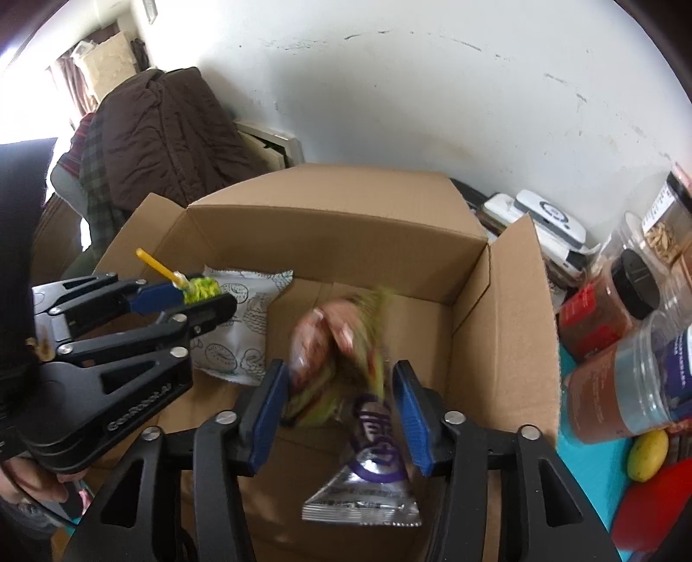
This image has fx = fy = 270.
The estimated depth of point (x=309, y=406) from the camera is 13 cm.
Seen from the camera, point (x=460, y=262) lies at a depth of 17 cm.
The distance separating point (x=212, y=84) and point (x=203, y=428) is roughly 116 cm.
